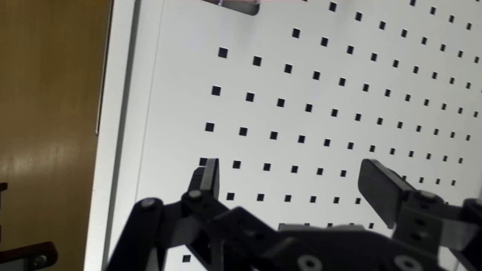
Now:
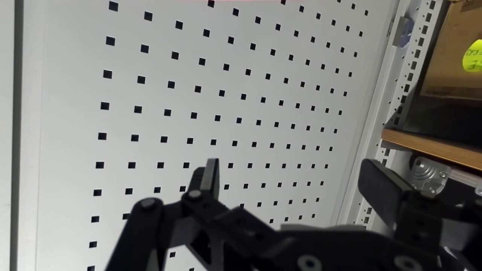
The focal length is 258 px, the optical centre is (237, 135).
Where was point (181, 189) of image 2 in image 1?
hidden
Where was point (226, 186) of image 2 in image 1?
hidden
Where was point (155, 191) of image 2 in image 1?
hidden
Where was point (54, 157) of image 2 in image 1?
hidden
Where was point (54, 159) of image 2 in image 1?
hidden
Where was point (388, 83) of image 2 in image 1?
out of view
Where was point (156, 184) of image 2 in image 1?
hidden
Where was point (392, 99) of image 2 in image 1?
out of view
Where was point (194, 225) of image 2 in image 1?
on the gripper
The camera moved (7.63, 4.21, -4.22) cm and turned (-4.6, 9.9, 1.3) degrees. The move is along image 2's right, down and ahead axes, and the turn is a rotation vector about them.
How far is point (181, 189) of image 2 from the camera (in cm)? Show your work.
Same point in image 1: hidden, so can't triangulate
Estimated depth ~ 38.7 cm
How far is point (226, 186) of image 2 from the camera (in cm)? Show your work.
Same point in image 1: hidden, so can't triangulate
Estimated depth ~ 42.3 cm
